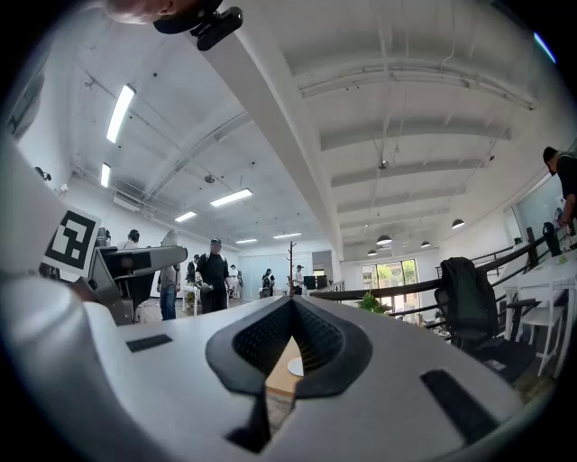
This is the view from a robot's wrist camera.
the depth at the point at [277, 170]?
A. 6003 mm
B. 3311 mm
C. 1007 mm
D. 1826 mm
B

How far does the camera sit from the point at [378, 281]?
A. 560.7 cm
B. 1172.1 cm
A

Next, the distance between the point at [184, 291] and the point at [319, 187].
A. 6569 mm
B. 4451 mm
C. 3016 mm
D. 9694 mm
B

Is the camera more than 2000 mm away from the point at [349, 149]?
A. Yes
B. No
A

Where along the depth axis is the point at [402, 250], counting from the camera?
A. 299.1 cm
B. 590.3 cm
B

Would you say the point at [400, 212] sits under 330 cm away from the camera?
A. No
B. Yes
A

